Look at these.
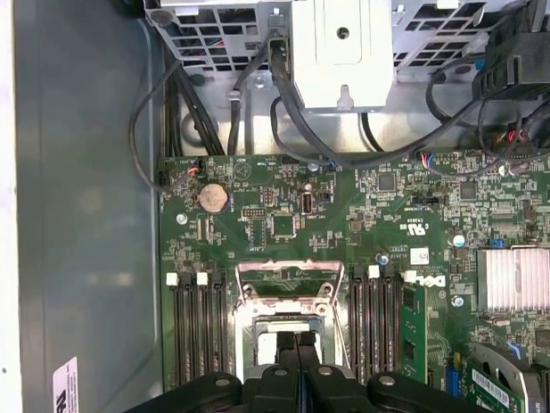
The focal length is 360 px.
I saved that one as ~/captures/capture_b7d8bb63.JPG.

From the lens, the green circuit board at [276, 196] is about 25.2 centimeters away.
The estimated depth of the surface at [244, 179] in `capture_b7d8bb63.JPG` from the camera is 25.2 centimeters.
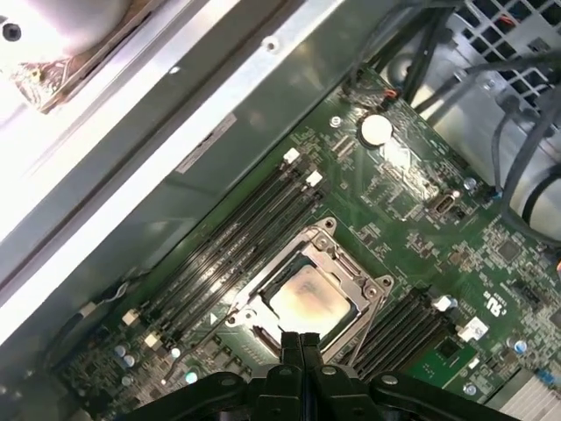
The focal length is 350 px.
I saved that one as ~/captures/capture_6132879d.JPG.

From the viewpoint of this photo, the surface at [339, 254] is 23.1 centimeters away.
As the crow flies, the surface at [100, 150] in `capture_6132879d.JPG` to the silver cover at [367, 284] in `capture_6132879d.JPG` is 18.8 centimeters.
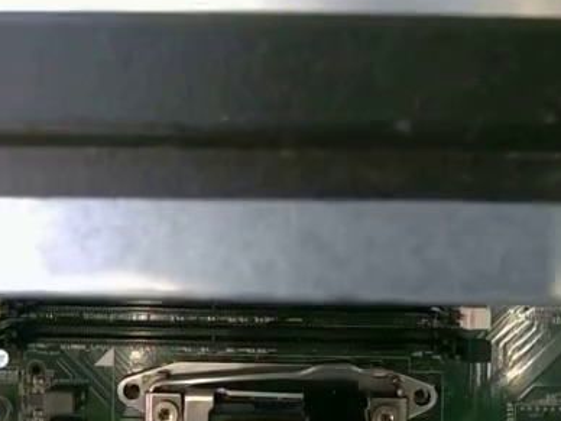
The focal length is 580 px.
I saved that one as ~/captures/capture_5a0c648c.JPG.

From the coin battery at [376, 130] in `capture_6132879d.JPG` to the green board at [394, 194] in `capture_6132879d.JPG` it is 4.4 centimeters.
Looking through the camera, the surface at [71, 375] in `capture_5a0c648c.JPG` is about 18.9 centimeters away.
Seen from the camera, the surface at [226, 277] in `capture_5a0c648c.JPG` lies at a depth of 3.8 centimeters.
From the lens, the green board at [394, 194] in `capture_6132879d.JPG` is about 23.7 centimeters away.
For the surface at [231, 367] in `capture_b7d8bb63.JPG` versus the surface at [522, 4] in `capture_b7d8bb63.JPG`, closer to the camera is the surface at [522, 4] in `capture_b7d8bb63.JPG`.
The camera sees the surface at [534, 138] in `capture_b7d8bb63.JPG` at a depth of 24.7 centimeters.
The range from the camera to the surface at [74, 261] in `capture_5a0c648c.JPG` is 3.9 centimeters.
